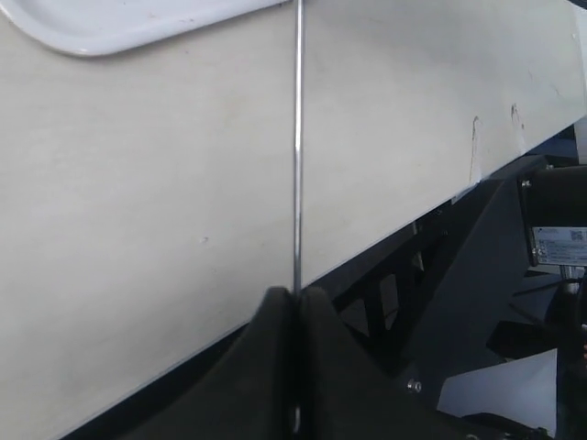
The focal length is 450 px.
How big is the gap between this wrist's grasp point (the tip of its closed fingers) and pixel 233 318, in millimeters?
114

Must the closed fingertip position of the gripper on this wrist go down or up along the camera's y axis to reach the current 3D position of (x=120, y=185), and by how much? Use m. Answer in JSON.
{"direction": "up", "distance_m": 0.038}

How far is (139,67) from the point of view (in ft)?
0.666

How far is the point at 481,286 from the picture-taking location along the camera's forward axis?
1.481 feet

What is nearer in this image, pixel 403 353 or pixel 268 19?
pixel 268 19

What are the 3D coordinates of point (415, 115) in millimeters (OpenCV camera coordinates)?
(100, -69, 369)

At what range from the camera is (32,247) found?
0.547 ft

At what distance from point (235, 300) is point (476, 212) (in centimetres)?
29.4

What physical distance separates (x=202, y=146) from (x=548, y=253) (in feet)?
1.250

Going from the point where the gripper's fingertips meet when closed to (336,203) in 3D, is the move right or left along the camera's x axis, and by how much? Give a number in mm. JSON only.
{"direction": "right", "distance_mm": 27}

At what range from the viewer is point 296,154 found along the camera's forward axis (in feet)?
0.884

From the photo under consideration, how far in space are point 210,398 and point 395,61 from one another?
33.2 cm

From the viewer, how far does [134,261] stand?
19.3cm

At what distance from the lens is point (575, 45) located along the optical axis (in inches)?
28.78

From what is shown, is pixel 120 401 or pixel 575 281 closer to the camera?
pixel 120 401

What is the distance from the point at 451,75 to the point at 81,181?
13.75 inches

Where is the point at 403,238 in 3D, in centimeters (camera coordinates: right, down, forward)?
(12.0, 4.2, 48.6)

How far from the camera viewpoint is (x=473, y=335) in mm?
463

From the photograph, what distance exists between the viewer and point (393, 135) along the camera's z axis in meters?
0.345

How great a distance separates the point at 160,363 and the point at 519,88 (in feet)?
1.684

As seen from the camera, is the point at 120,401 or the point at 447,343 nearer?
the point at 120,401

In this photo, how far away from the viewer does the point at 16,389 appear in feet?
0.522

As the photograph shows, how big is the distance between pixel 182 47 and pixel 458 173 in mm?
285

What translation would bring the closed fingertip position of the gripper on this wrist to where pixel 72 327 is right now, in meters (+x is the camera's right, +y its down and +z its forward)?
(-0.085, 0.017, 0.054)

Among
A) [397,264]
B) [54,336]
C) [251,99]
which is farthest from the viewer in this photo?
[397,264]

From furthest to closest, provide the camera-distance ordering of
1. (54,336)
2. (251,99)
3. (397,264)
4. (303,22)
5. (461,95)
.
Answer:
(397,264) > (461,95) > (303,22) > (251,99) > (54,336)

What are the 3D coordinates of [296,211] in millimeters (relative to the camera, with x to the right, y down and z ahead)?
(3, 7, 265)
